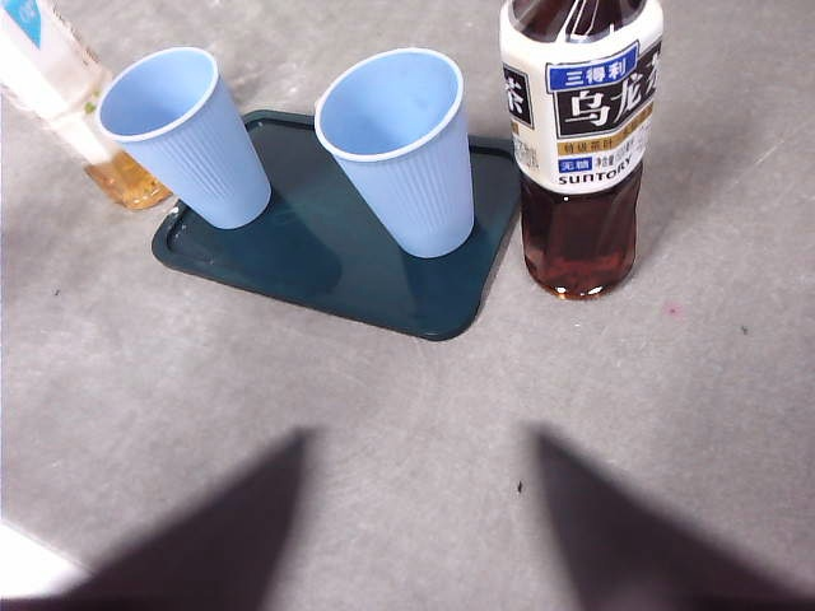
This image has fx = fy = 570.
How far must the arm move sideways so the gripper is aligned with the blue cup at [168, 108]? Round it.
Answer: I'd say 0.17m left.
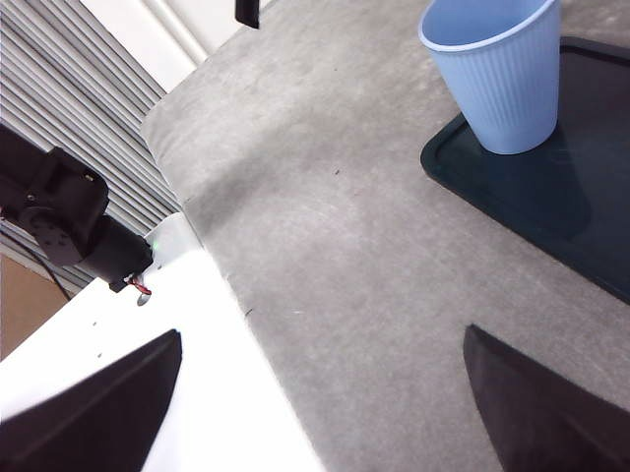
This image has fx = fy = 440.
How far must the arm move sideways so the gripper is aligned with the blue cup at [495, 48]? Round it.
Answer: I'd say 0.10m right.
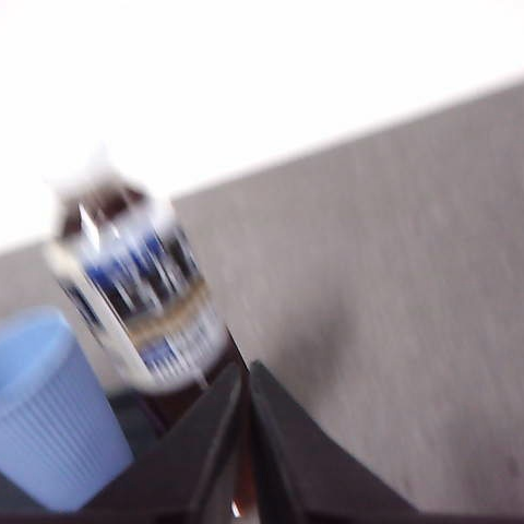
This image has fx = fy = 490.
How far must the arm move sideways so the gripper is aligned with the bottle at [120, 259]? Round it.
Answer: I'd say 0.05m left.
